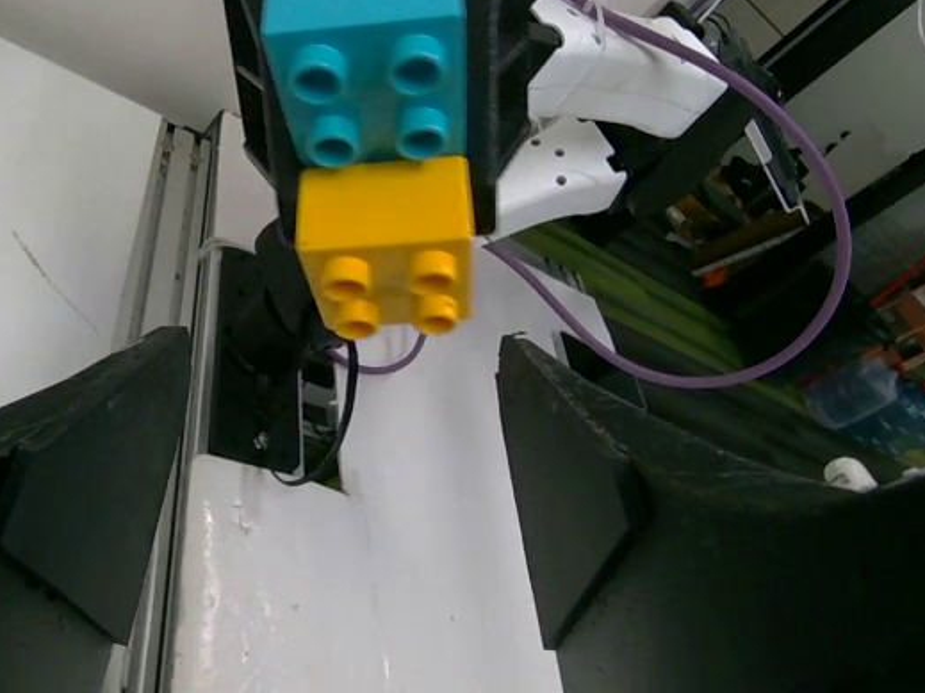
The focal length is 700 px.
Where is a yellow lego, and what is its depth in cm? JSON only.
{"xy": [385, 230], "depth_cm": 12.5}
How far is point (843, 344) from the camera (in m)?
4.00
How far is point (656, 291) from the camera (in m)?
3.84
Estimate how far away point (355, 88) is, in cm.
11.8
